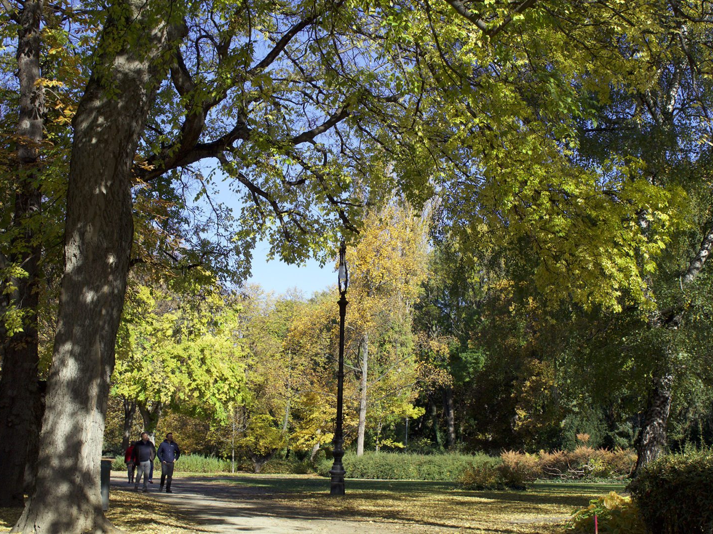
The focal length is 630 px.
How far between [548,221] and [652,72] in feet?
13.7

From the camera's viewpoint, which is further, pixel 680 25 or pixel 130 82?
pixel 680 25

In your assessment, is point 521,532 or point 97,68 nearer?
point 97,68

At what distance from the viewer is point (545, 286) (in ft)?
34.8

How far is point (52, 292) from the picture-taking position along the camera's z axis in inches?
489

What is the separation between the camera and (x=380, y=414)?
32.9 meters

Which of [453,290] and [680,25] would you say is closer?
[680,25]

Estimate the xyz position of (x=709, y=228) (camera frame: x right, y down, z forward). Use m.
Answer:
(8.34, -0.92, 14.96)

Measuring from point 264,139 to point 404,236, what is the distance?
21.0m

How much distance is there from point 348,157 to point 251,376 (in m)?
27.3

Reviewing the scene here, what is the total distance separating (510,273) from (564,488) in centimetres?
1199

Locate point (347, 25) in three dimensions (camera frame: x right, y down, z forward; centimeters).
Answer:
(-13, -344, 896)

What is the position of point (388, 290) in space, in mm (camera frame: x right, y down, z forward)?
(1590, 1171, 31323)

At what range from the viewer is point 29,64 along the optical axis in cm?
1158

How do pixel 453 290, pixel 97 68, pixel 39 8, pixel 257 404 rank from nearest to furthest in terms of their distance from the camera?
pixel 97 68 < pixel 39 8 < pixel 453 290 < pixel 257 404

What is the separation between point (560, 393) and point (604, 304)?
490 inches

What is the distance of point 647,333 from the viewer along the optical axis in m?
13.7

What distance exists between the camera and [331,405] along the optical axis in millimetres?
32578

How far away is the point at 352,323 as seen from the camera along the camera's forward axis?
3128 cm

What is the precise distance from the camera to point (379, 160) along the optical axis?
12.2 m

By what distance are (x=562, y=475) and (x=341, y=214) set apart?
23.3 meters

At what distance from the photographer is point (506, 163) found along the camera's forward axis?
944 centimetres

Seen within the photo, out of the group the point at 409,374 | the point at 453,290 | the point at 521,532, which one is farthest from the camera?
the point at 409,374
